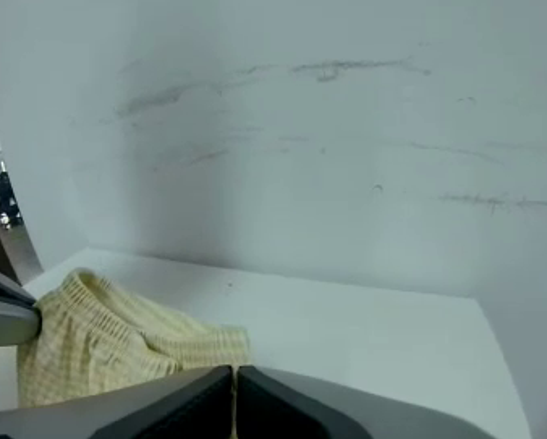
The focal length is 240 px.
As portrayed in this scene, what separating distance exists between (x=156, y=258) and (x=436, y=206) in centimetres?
45.9

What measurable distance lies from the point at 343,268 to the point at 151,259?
0.34m

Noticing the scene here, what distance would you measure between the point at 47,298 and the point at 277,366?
0.21 meters

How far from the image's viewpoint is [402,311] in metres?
0.28

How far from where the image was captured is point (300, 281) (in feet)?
1.15

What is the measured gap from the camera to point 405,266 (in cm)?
31.8

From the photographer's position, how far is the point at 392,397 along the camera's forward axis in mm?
176

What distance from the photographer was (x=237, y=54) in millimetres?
291

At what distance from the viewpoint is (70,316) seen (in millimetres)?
119

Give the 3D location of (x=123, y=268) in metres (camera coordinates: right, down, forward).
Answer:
(-0.272, 0.085, 0.387)

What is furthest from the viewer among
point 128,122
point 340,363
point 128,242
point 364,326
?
point 128,242

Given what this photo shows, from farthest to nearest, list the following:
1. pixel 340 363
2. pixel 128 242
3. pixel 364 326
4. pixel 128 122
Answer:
1. pixel 128 242
2. pixel 128 122
3. pixel 364 326
4. pixel 340 363

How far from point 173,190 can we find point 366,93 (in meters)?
0.32

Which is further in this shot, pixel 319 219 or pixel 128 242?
pixel 128 242

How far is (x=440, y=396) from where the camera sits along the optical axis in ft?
0.56

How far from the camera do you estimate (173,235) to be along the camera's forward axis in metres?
0.42

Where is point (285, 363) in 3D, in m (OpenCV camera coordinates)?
(0.015, 0.142, 0.217)

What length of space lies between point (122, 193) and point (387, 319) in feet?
1.62

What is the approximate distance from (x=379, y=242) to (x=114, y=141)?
0.48 metres

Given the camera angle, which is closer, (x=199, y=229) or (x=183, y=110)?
(x=183, y=110)

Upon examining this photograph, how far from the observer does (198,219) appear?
39.2cm

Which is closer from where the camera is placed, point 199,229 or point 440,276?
point 440,276

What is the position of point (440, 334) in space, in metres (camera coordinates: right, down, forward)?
(0.199, 0.127, 0.240)
